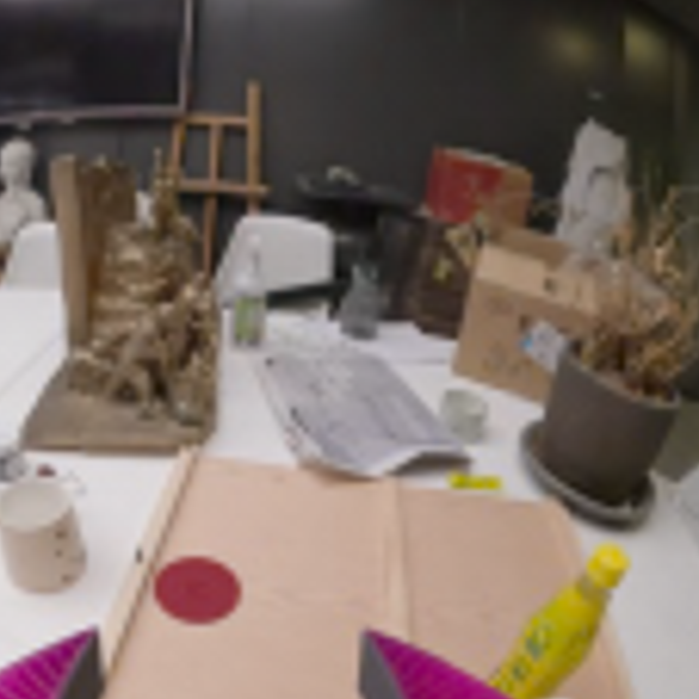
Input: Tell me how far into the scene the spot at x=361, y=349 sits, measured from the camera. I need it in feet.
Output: 3.8 feet
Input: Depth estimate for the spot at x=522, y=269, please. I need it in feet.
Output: 3.5 feet
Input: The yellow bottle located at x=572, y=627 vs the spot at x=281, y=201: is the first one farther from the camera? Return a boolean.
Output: false
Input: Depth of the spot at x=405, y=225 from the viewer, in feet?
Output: 7.6 feet
